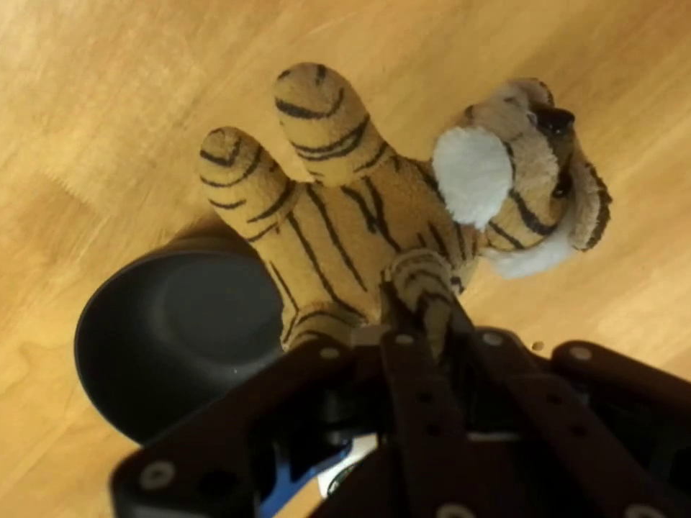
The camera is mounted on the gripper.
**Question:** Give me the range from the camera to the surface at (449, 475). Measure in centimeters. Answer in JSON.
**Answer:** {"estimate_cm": 7.6}

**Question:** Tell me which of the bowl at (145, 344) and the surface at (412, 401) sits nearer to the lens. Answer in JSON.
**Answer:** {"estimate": "surface at (412, 401)"}

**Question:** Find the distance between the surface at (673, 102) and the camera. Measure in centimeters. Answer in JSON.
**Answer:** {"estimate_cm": 33.9}

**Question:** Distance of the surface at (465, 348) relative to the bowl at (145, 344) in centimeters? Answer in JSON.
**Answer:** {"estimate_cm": 31.9}

